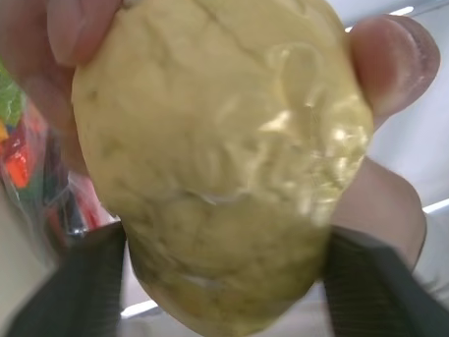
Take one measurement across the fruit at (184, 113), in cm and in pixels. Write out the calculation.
Actual size ≈ 6.0 cm
Endpoints: (96, 56), (332, 210)
Size in the image = √((332 − 96)² + (210 − 56)²) = 282 px
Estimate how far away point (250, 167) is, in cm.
6.9
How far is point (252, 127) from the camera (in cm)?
6.8
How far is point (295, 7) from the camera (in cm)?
7.3
